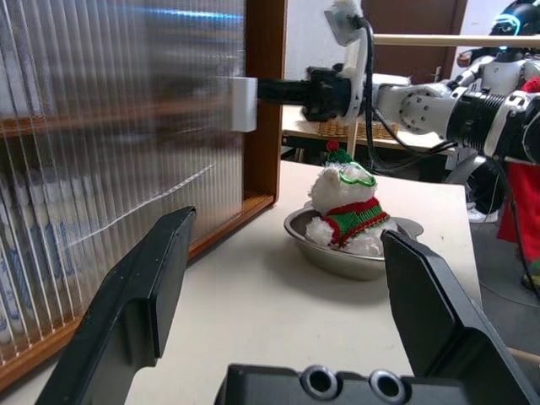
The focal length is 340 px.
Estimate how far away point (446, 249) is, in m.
0.409
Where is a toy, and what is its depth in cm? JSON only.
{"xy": [351, 223], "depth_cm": 34.8}
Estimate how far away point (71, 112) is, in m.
0.214
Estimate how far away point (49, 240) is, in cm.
21.9
